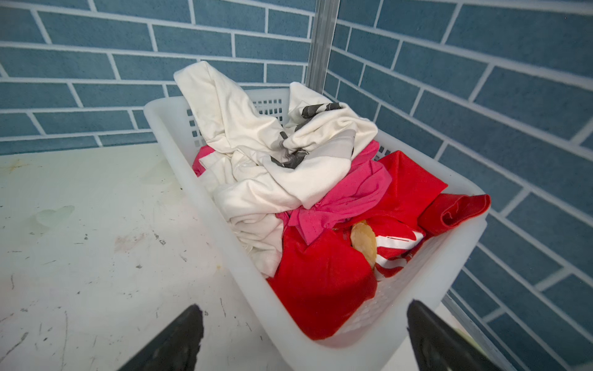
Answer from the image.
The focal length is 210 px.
[request] How far is the white basket at (353, 353) displaced vertically from the end effector's aim, in the end effector frame?
a. 1.0 in down
b. 1.0 in up
[reply] a
[request] Tell me the sideways distance I'd have to cover to line up with the white basket at (353, 353).
a. 1.0 in to the left
b. 1.0 in to the right
[reply] b
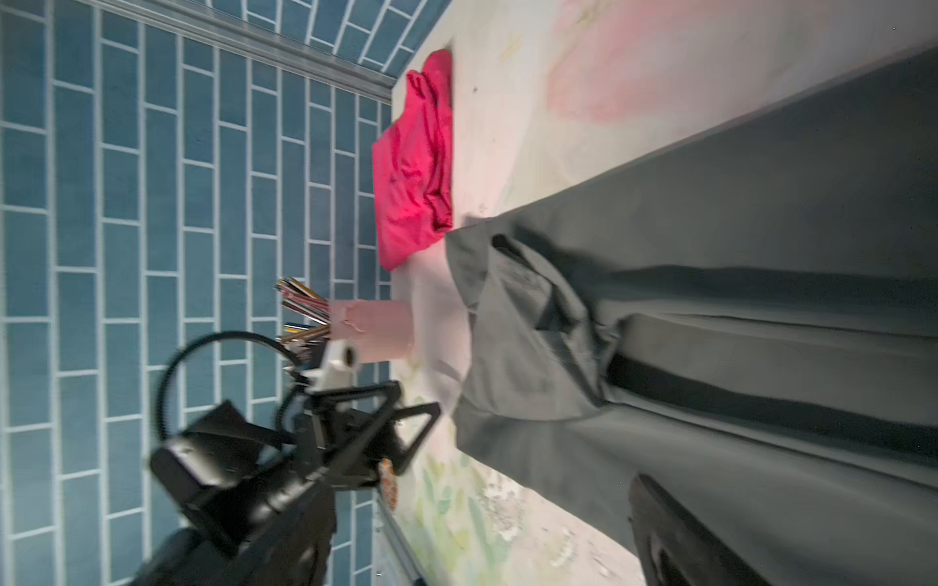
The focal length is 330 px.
[request] How far is the hot pink t-shirt at (415, 167) displaced vertically from the end effector's aim, in the end effector frame?
a. 1.8 in up
b. 1.8 in down
[reply] a
[request] Tell me the sideways distance I'd have to cover to line up with the hot pink t-shirt at (415, 167).
a. 2.9 in to the left
b. 2.9 in to the right
[reply] a
